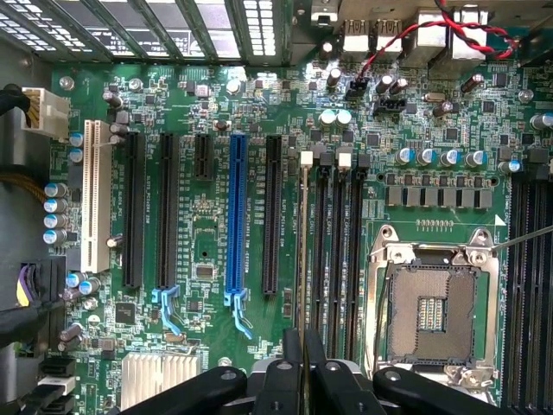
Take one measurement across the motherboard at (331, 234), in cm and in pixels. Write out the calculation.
Actual size: about 27.1 cm
Edges: (47, 240), (507, 231)
Size in the image = sqrt((507 - 47)^2 + (240 - 231)^2) = 460 px
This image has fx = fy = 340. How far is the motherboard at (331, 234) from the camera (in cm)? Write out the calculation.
Depth = focal length * actual size / size in the image = 340 * 27.1 / 460 = 20.0 cm
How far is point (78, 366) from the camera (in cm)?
20.7
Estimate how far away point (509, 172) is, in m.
0.197
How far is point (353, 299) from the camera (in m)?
0.201
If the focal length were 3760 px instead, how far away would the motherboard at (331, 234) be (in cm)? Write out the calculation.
Depth = focal length * actual size / size in the image = 3760 * 27.1 / 460 = 221.5 cm
